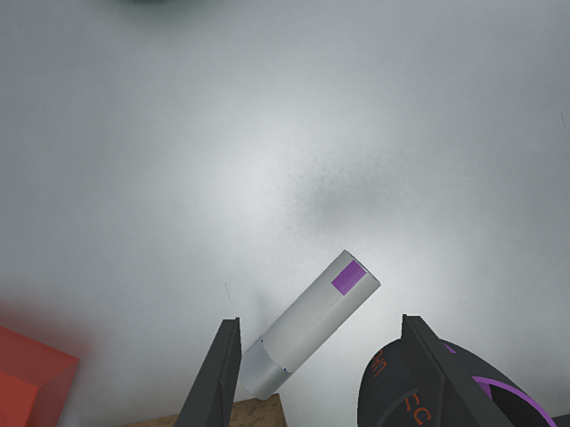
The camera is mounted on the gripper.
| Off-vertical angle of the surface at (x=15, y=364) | 0 deg |
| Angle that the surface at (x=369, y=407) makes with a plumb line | 2 deg |
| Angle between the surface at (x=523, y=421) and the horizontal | 86 deg |
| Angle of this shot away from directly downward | 5 deg |
